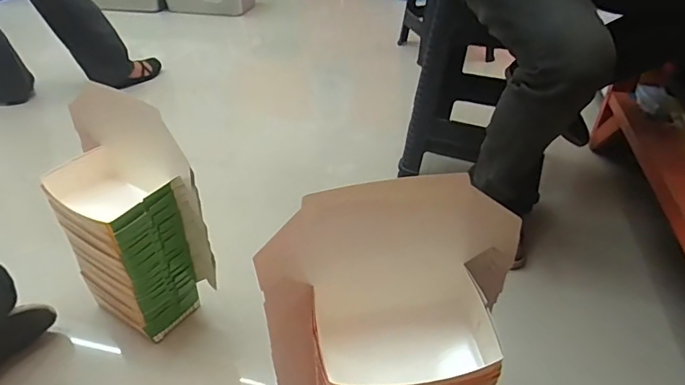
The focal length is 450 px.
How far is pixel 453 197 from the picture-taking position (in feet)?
1.54

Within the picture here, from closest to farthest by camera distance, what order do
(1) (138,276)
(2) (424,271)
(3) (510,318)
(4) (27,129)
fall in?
1. (2) (424,271)
2. (1) (138,276)
3. (3) (510,318)
4. (4) (27,129)

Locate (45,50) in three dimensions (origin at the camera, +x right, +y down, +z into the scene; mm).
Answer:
(-1109, -532, 1695)

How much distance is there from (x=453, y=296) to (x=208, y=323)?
534mm

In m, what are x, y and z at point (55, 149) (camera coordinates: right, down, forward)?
(-1.113, -0.167, 1.762)

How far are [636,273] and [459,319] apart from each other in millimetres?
788

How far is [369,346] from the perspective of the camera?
51.7cm

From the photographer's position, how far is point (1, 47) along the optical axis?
1602 mm

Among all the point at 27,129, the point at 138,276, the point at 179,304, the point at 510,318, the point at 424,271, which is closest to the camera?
the point at 424,271

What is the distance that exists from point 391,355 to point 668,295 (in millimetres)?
801

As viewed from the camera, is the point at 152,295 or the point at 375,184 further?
the point at 152,295

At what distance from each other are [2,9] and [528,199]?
1.82 meters

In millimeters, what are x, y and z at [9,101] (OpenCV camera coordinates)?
(-1240, -340, 1690)

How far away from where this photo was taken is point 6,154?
1.68 meters

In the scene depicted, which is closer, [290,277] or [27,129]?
[290,277]

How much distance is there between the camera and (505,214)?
18.54 inches

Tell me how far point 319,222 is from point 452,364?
234mm

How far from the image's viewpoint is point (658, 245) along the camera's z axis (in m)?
1.02

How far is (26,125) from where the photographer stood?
172.4 centimetres

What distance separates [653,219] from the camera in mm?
1038

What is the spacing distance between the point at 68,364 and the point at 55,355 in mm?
40

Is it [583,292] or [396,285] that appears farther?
[583,292]

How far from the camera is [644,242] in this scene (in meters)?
1.06
